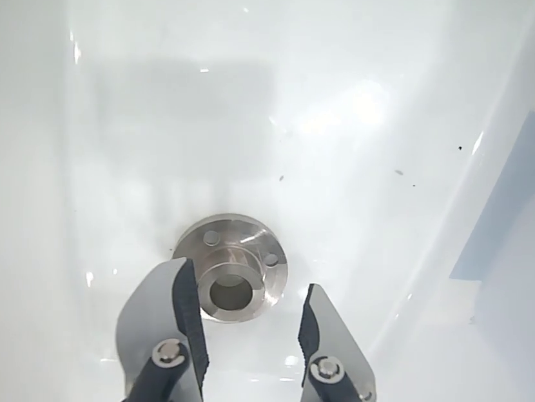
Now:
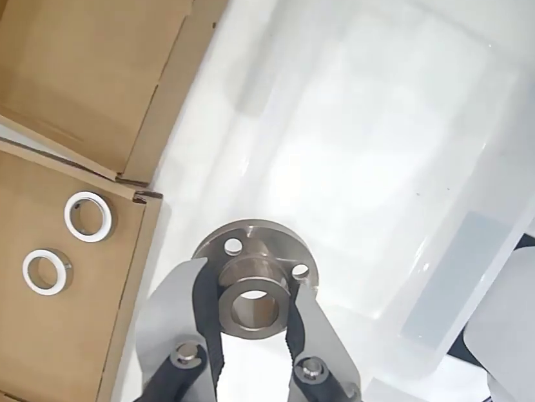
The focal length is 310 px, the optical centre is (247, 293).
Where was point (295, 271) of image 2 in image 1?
moved
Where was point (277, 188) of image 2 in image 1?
[114, 237]
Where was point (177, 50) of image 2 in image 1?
out of view
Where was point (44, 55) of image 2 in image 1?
out of view
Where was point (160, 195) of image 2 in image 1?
out of view
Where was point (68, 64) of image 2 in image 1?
out of view
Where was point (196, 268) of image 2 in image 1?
moved
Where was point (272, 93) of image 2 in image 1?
[0, 29]
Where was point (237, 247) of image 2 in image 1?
moved
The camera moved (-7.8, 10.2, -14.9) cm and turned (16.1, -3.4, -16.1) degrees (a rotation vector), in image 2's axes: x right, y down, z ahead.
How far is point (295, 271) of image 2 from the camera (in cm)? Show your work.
In image 1: it moved, so can't triangulate
Depth by eye ≈ 12.5 cm
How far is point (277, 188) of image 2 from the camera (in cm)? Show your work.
In image 1: (114, 237)
Lens distortion: small
Corrected for the turn = (114, 237) rotated by (-16.1, 3.4, 16.1) degrees = (146, 293)
Disparity in x = 146 - 277 = -131 px
Pixels from centre = 146 - 247 = -101 px
Depth = (focal length × move right - pixels from centre × move ahead) / disparity = (310 × (-7.8) - (-101) × (-14.9)) / (-131) = (-2418 - 1504.9) / (-131) = -3922.9 / (-131) = 29.9 cm
